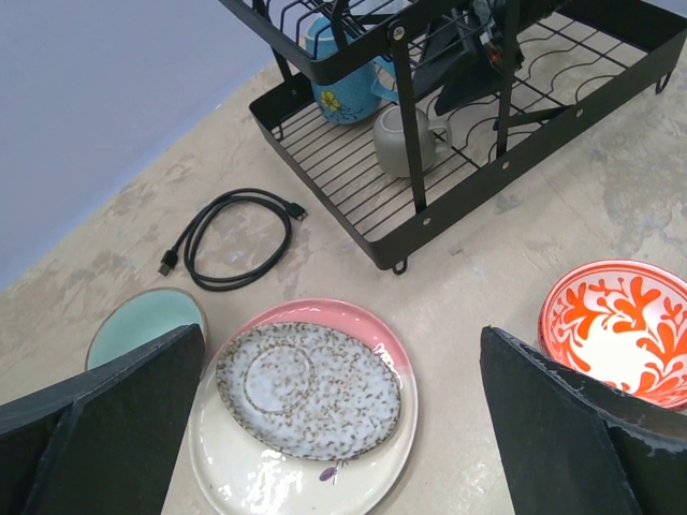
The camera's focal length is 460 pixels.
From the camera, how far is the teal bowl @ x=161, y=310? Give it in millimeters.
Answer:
Looks like 450 mm.
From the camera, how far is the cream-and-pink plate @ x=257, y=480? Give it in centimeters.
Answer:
Looks like 38.5 cm.
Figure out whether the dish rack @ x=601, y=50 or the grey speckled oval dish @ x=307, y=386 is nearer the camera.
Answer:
Pretty sure it's the grey speckled oval dish.
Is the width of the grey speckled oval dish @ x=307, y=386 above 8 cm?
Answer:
yep
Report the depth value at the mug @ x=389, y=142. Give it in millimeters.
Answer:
It's about 476 mm away.
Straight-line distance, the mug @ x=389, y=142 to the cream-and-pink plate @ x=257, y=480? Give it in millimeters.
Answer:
338 mm or so.
